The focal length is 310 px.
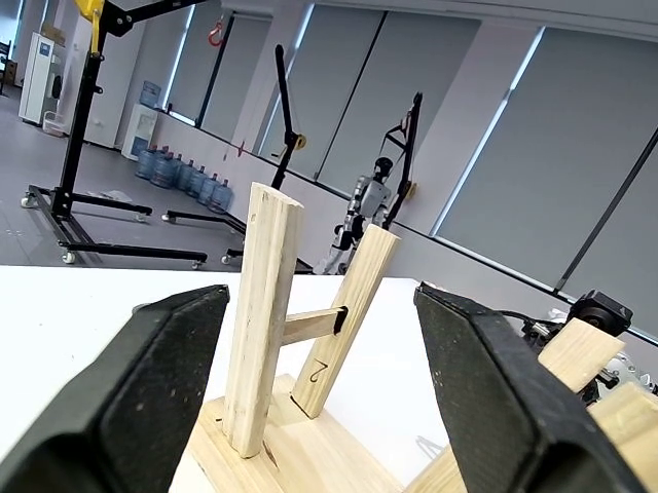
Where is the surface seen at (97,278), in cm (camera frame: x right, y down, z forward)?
(-32.3, 1.4, 43.7)

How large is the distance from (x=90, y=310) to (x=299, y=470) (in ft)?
1.01

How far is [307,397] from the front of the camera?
32.1 cm

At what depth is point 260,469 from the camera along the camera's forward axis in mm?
241

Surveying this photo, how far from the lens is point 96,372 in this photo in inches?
2.13

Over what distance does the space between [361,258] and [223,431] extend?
0.19m

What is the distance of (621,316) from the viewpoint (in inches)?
10.21

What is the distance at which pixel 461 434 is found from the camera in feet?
0.23

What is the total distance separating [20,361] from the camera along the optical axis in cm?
27.6

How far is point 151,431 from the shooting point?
0.06 metres

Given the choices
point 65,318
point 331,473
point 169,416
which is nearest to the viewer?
point 169,416

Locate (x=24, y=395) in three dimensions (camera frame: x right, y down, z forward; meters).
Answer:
(-0.247, 0.103, 0.249)

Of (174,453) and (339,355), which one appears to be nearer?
(174,453)

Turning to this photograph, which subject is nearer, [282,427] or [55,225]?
[282,427]

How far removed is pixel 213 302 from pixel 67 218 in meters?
2.44

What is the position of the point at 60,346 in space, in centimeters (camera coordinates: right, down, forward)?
(-26.7, 7.7, 30.9)

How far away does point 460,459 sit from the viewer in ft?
0.23

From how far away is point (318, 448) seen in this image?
0.29 meters

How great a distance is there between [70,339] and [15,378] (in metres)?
0.07

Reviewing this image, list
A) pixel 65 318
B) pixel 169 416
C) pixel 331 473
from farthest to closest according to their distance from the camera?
pixel 65 318, pixel 331 473, pixel 169 416

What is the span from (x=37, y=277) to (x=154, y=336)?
45.8 centimetres

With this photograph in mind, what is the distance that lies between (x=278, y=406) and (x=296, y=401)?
0.068ft

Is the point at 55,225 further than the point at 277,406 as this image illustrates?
Yes
